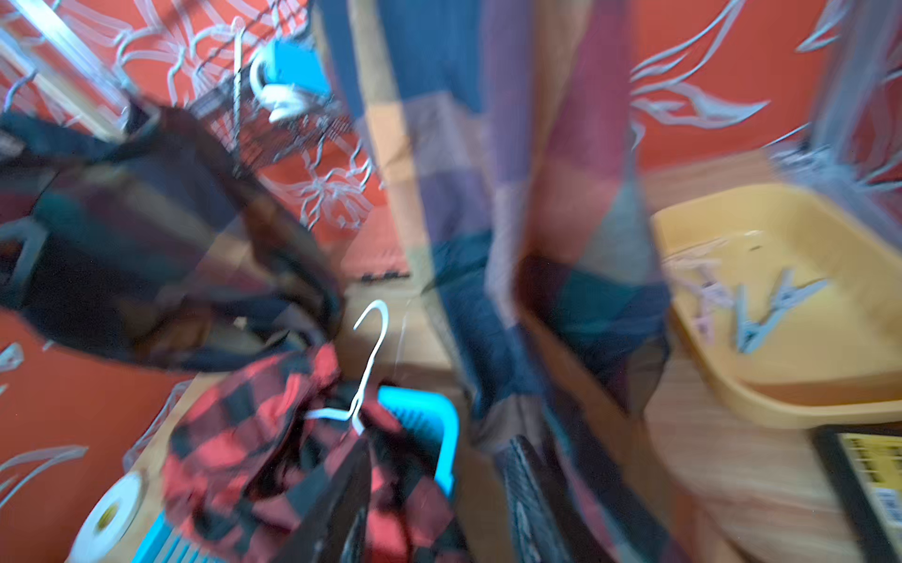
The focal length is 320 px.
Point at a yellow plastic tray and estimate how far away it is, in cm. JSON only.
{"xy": [812, 239], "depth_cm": 33.4}
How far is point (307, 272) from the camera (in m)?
0.606
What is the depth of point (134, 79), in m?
0.662
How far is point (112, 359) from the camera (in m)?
0.374
